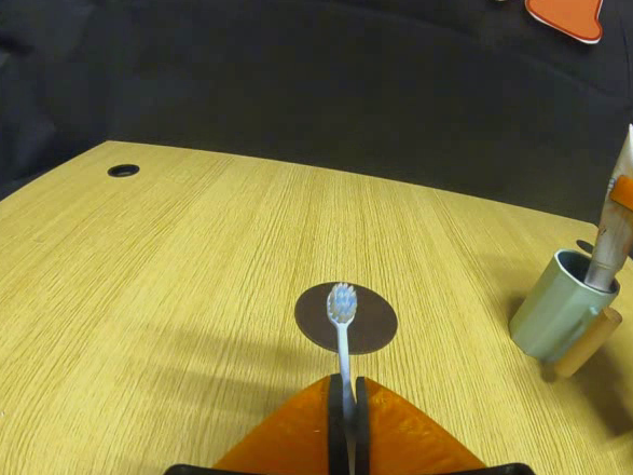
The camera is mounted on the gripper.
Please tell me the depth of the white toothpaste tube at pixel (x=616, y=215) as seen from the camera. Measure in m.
0.189 meters
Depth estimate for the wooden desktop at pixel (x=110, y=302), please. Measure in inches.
9.8 inches
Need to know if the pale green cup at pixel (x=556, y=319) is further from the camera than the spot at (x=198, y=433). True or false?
true
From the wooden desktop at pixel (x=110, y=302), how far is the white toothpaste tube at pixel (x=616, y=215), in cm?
41.5 centimeters
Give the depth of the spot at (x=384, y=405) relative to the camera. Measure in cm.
11.7 centimeters
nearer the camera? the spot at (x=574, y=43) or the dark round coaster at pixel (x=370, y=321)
the dark round coaster at pixel (x=370, y=321)
